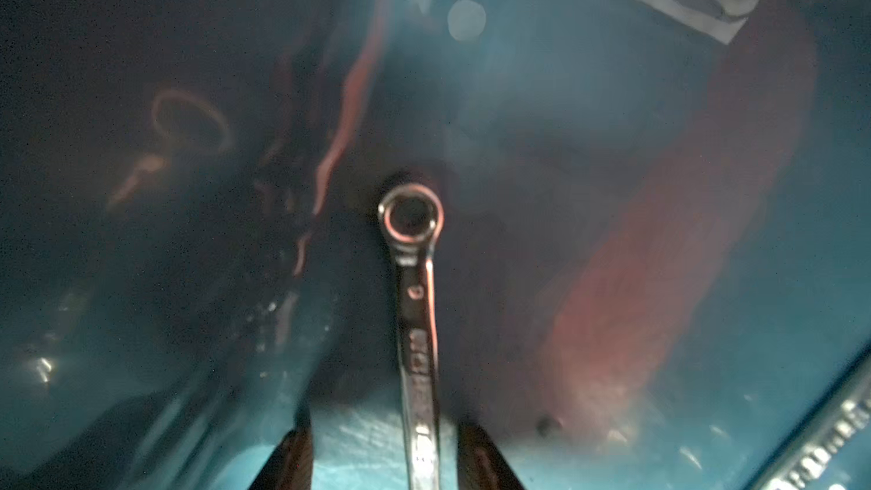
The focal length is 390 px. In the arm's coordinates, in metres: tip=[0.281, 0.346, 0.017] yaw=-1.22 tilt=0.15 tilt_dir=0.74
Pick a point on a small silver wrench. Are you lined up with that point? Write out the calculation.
Small silver wrench: pixel (415, 370)
Spot straight below the gripper: (382, 450)
Gap right in the image ≈ 0.008 m
Gap up in the image ≈ 0.024 m
Image right, in the arm's axes = (cos(yaw), sin(yaw)) = (cos(-1.22), sin(-1.22)) = (0.344, -0.939)
Image up, in the arm's axes = (-sin(yaw), cos(yaw)) = (0.939, 0.344)
Move = gap right × image right + gap up × image up = 0.008 × (0.344, -0.939) + 0.024 × (0.939, 0.344) = (0.025, 0.001) m
Goal = tip + move = (0.281, 0.346) + (0.025, 0.001) = (0.306, 0.347) m
Distance to move = √(0.025² + 0.001²) = 0.025 m
Lined up (within 0.02 m)? 0.025 ≥ 0.02, so no
